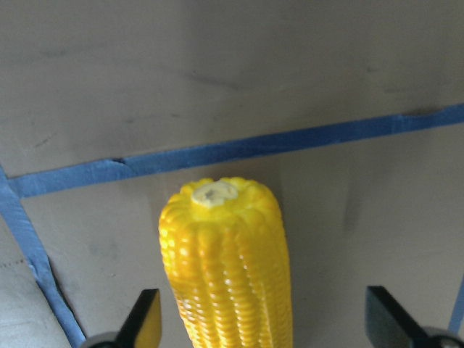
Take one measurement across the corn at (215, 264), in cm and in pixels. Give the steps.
Actual size: about 5.0 cm
Edges: (164, 267), (288, 261)
Apparent size = sqrt((288 - 164)^2 + (267 - 261)^2) = 124 px
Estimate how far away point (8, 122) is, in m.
0.13
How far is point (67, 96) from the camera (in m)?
0.13
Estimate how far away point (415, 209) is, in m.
0.18
